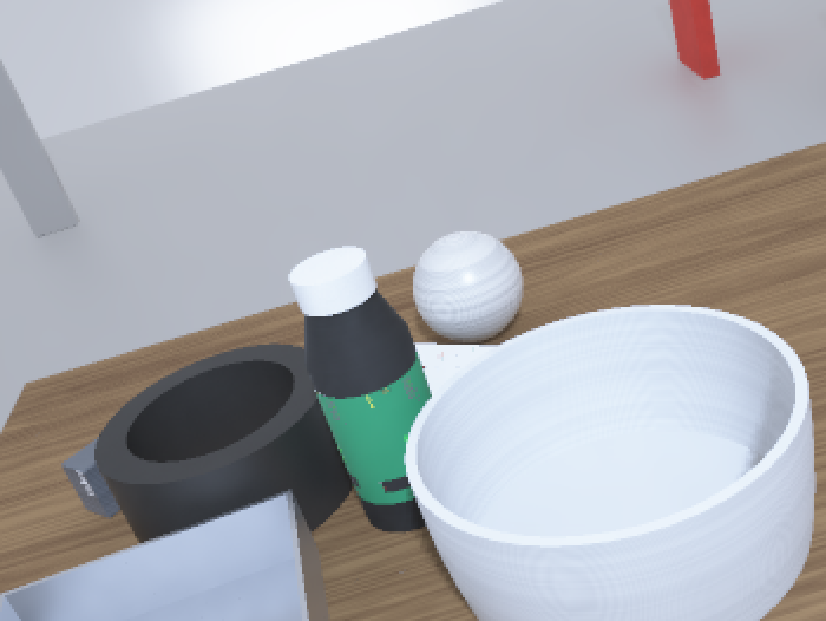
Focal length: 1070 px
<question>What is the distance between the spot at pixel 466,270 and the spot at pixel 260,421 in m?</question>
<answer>0.123 m</answer>
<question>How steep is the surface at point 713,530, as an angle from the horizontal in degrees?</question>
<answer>89°</answer>
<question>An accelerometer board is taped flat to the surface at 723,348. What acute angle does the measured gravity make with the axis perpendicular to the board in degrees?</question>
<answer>88°</answer>
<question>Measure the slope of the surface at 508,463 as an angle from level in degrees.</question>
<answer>82°</answer>
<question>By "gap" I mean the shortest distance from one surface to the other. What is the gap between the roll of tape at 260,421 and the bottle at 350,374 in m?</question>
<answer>0.012 m</answer>
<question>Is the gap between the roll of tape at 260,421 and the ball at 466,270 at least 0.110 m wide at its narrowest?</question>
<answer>nope</answer>
